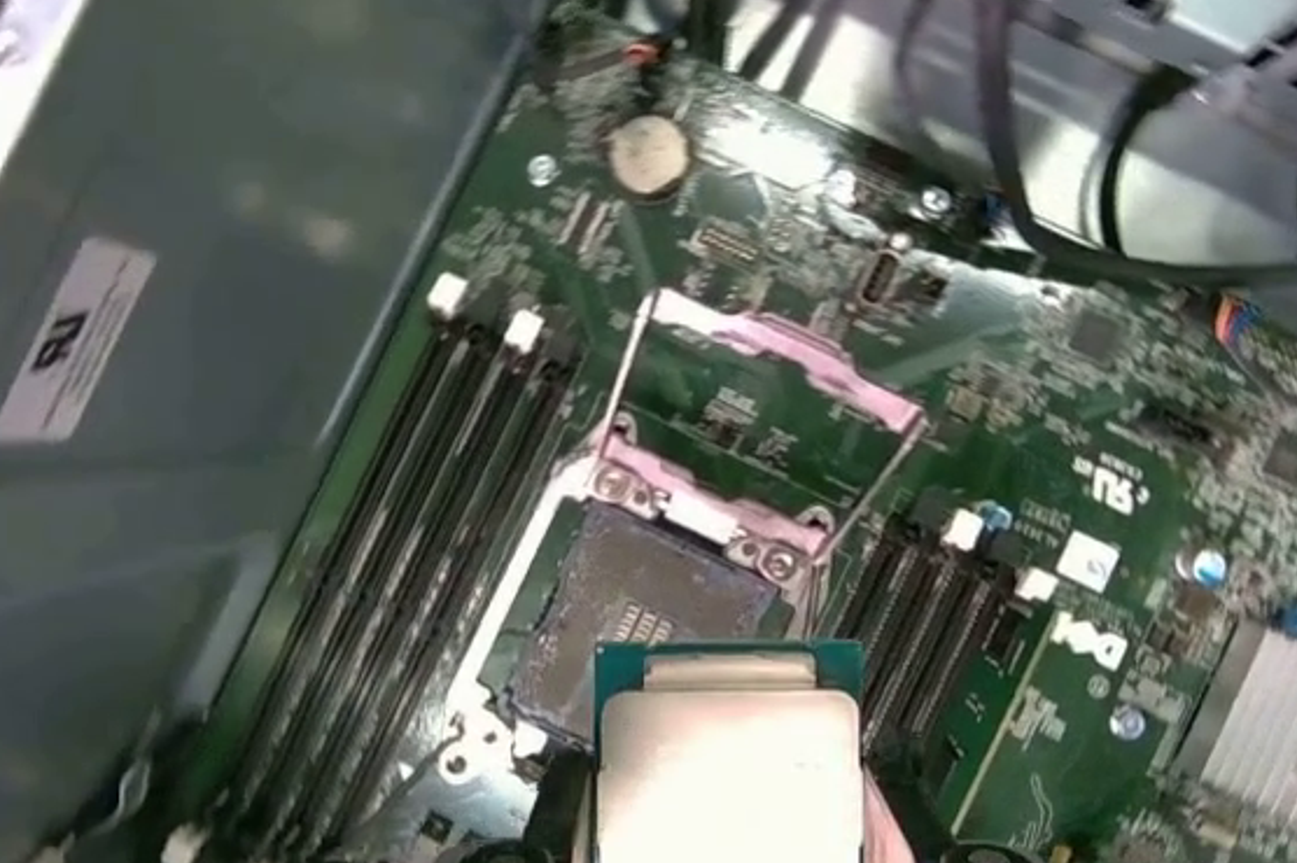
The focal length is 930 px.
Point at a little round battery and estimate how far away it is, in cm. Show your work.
Location: (651, 152)
Edges: (618, 182), (676, 124)
Size in the image = √((676 - 618)² + (182 - 124)²) = 82 px
Real size ≈ 2.1 cm
Depth = focal length · real size / size in the image = 930 · 2.1 / 82 = 23.8 cm
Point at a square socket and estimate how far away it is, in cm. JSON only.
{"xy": [633, 588], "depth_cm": 23.3}
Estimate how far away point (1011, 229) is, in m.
0.237
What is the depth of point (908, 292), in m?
0.238
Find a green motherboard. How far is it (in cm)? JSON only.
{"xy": [1144, 425], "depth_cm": 23.6}
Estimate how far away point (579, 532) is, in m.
0.233
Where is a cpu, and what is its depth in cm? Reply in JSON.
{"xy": [726, 808], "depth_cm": 14.9}
